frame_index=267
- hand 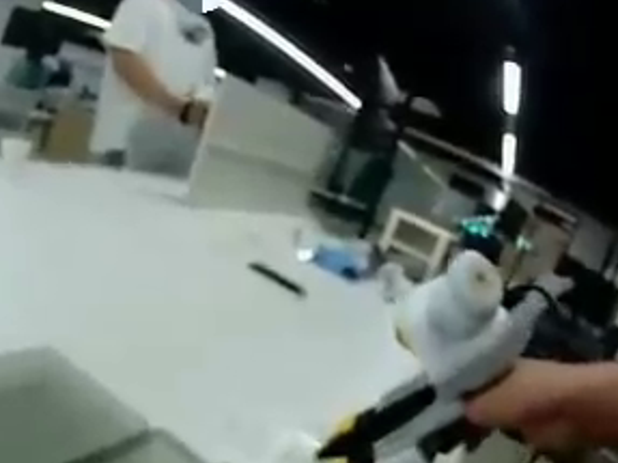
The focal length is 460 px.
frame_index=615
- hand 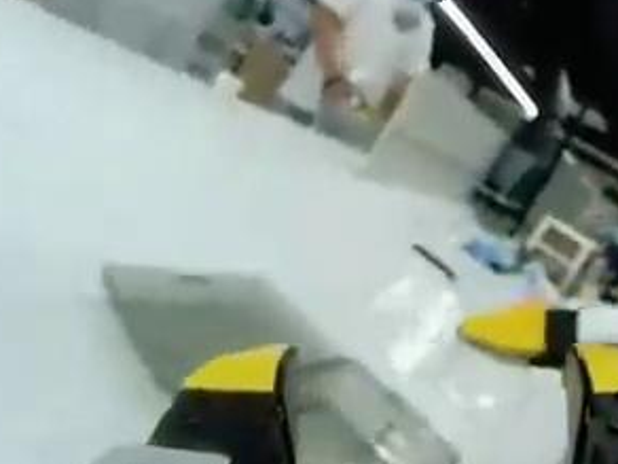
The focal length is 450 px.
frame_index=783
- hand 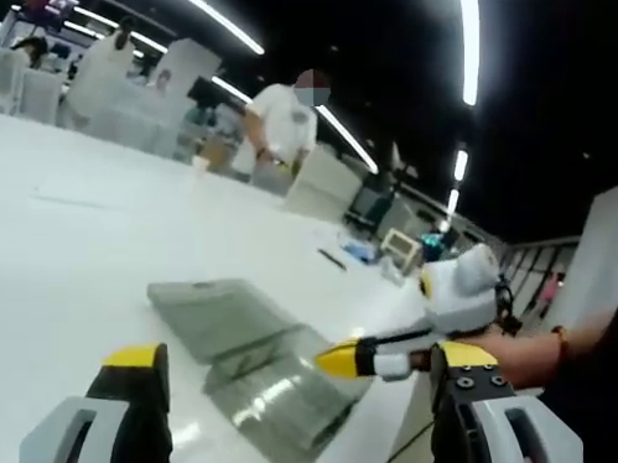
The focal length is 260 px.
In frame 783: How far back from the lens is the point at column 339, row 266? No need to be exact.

roughly 861 millimeters

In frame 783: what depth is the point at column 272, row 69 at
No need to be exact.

roughly 4474 millimeters

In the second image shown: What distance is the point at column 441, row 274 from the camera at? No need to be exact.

roughly 830 millimeters

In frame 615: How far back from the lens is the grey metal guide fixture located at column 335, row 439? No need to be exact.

roughly 316 millimeters

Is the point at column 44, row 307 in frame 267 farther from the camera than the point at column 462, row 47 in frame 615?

no

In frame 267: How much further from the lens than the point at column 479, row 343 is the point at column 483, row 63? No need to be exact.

roughly 4128 millimeters

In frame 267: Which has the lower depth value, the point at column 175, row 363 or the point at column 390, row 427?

the point at column 390, row 427

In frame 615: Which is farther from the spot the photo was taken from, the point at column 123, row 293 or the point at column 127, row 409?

the point at column 123, row 293

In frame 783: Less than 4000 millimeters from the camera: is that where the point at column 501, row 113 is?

yes

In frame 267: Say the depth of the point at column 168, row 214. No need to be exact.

roughly 1009 millimeters

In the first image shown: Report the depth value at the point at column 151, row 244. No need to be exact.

roughly 737 millimeters

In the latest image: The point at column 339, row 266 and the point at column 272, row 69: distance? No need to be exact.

roughly 4967 millimeters

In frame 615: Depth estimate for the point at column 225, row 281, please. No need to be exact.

roughly 390 millimeters

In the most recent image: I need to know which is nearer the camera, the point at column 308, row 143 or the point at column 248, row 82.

the point at column 308, row 143

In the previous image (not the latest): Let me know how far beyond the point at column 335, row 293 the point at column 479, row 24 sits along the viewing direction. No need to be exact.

roughly 4031 millimeters

